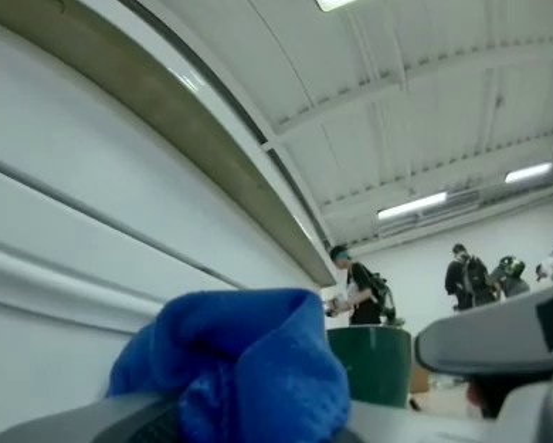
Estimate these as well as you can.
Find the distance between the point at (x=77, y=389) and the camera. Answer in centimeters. The point at (x=77, y=389) sits about 4.1 centimeters away.
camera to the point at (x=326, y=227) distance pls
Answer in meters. 4.066 meters.
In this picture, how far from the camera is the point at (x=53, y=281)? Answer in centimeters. Somewhere near 5.0 centimeters.
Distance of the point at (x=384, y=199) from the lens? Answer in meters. It's about 3.541 meters away.
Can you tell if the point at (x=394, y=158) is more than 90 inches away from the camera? yes
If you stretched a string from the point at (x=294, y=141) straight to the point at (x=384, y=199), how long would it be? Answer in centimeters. It comes to 183.3 centimeters.
